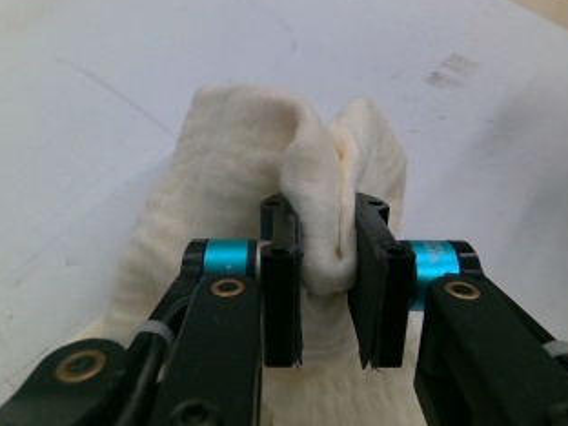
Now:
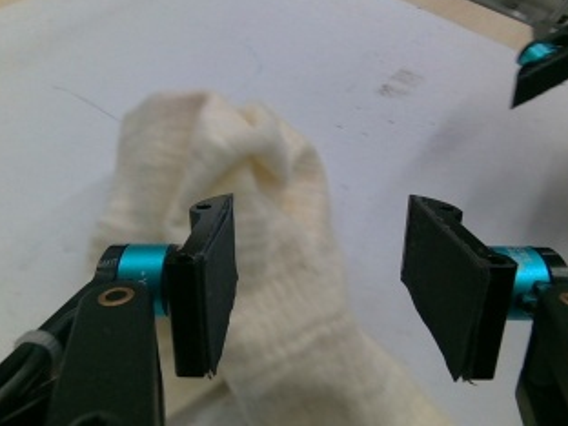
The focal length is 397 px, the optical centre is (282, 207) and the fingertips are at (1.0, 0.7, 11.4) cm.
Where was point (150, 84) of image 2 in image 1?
[174, 61]
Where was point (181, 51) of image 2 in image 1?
[205, 23]
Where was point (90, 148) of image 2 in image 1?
[99, 136]
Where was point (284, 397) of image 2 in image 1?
out of view
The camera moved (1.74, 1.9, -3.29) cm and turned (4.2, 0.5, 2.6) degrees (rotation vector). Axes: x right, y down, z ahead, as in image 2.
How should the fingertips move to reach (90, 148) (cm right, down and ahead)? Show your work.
Match in image 1: (99, 136)
Lens distortion: small
With the camera's turn undone = (99, 136) rotated by (-4.2, -0.5, -2.6) degrees = (94, 174)
Disparity in y = 174 - 148 = 26 px
Pixels from centre = 174 - 207 = -33 px
Depth = (focal length × move down - pixels from centre × move ahead) / disparity = (397 × 1.9 - (-33) × (-3.29)) / 26 = (754.3 - 108.57) / 26 = 645.73 / 26 = 24.8 cm
Right of the camera = (x - centre x) × depth / focal length = (90 - 282) × 24.8 / 397 = -12.0 cm
Down from the camera = (y - centre y) × depth / focal length = (148 - 207) × 24.8 / 397 = -3.7 cm
Offset = (right, down, depth) - fingertips = (-12.0, -3.7, 24.8) - (1.0, 0.7, 11.4) = (-13.0, -4.4, 13.4) cm
If I closed now, would that point be between the fingertips? no
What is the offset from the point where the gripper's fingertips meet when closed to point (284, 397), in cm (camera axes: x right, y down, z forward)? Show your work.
Match in image 1: out of view, so can't triangulate
Estimated depth ≈ 16.5 cm
Right of the camera = (x - centre x) × depth / focal length = (284 - 282) × 16.5 / 397 = 0.1 cm
Down from the camera = (y - centre y) × depth / focal length = (397 - 207) × 16.5 / 397 = 7.9 cm
Offset = (right, down, depth) - fingertips = (0.1, 7.9, 16.5) - (1.0, 0.7, 11.4) = (-0.9, 7.2, 5.1) cm
If I closed now, would that point be between the fingertips? no
